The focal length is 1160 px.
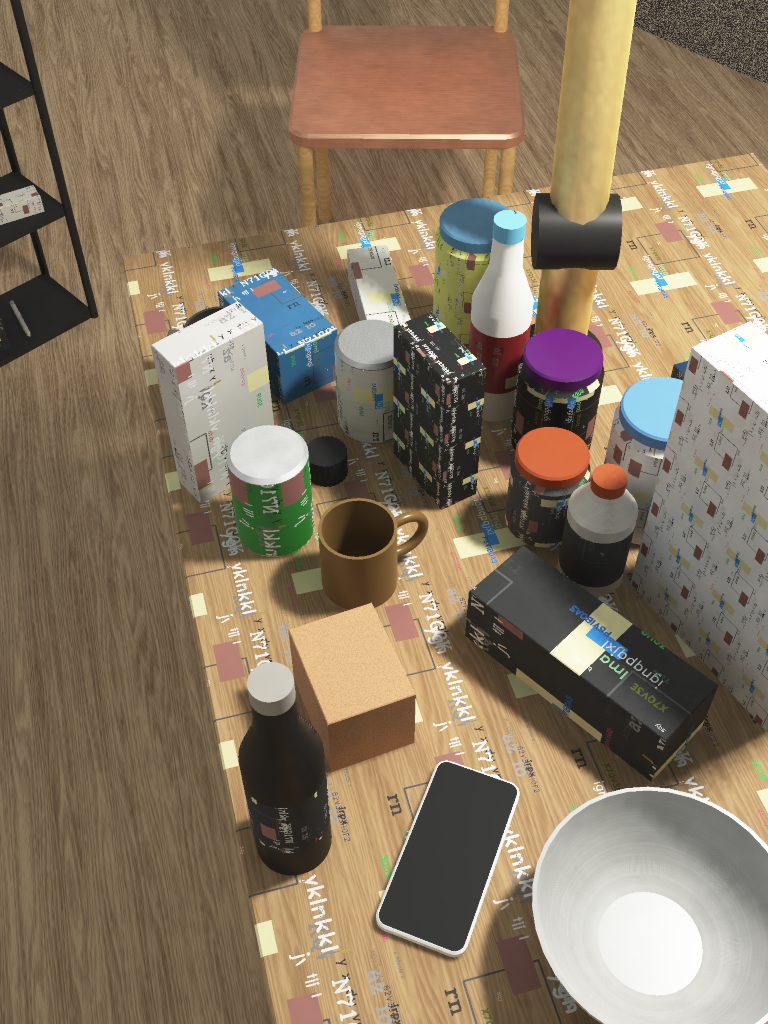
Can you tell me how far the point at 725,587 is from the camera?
3.088ft

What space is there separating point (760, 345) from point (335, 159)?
2.20 m

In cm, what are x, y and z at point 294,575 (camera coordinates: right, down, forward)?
(-8.4, 6.0, 108.4)

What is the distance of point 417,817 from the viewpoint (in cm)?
91.6

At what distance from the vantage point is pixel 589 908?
869mm

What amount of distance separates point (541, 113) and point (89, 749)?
204.9 centimetres

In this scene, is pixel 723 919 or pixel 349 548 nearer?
pixel 723 919

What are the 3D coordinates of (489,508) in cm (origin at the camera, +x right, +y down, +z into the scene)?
(10.4, -0.3, 113.7)

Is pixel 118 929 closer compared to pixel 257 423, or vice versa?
pixel 257 423

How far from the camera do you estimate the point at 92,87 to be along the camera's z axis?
311.2cm

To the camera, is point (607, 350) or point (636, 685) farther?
point (607, 350)

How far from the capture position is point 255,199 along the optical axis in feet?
9.10

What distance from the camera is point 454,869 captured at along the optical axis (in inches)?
34.98

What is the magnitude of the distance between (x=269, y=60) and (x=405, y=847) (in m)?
2.77

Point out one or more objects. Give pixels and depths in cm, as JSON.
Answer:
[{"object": "cap", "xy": [327, 461], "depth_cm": 113.8}]

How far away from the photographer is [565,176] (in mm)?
1066

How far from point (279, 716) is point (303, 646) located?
0.642 feet

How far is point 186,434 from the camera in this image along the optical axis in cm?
106.9
